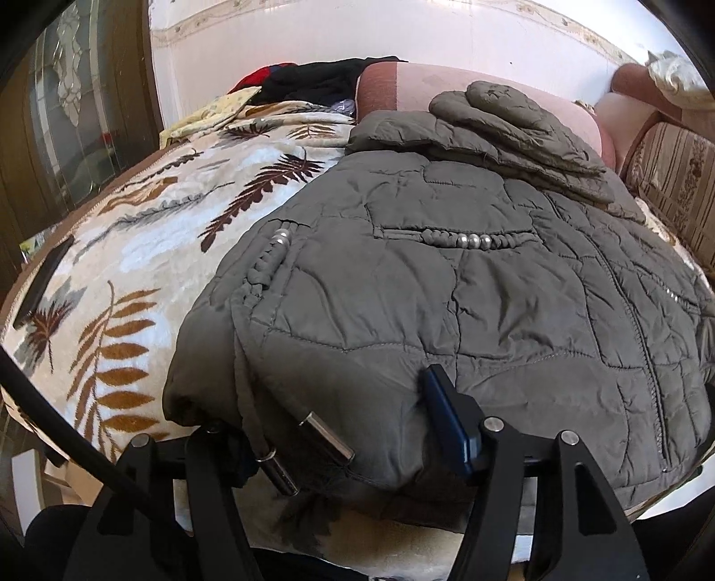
| lens-to-grey quilted jacket @ (447, 286) distance | 14.5cm |
| Euclidean distance the pink bolster @ (402, 85) to the grey quilted jacket @ (447, 286) | 65.0cm |
| sensor-to-spot at pixel (161, 349) distance | 13.5cm |
| range to the pink bolster @ (402, 85) | 52.4cm |
| the leaf-patterned blanket @ (134, 250) vs the spot at pixel (309, 253) closest | the spot at pixel (309, 253) |
| farther from viewpoint the spot at pixel (477, 203) vs the spot at pixel (182, 431) | the spot at pixel (477, 203) |
| the spot at pixel (523, 400) camera depth | 9.4cm |
| distance from camera to the spot at pixel (216, 410) | 8.2cm |
